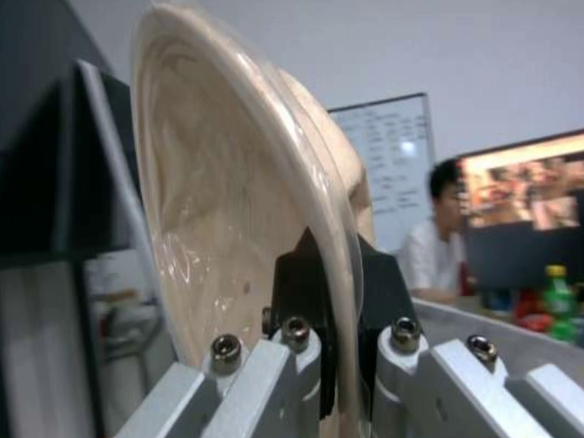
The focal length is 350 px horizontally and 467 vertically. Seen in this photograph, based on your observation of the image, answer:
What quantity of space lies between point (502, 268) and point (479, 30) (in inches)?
94.14

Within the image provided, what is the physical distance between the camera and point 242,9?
276.0 centimetres

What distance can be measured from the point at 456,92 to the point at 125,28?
101.37 inches

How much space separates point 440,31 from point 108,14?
2.56 meters

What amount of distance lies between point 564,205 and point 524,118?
2.32m

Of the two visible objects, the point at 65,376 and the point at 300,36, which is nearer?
the point at 65,376

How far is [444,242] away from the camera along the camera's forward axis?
1735 millimetres

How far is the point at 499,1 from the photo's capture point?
285.6cm

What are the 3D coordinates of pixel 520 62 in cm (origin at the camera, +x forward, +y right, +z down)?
(285.4, 187.2, -96.3)

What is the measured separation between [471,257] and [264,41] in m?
2.15

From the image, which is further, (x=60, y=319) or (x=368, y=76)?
(x=368, y=76)

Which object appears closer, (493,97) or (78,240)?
(78,240)

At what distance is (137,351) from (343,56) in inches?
84.38

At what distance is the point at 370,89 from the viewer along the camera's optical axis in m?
2.80

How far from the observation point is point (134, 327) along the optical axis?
5.800ft

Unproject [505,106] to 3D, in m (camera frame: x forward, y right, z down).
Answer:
(2.850, 1.744, -0.689)

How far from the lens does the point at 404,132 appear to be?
2.71m

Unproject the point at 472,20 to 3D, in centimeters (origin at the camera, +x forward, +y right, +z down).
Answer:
(284.8, 146.4, -121.0)

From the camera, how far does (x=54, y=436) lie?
1038mm

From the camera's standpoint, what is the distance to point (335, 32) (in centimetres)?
279.4

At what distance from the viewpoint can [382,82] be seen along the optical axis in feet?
9.20
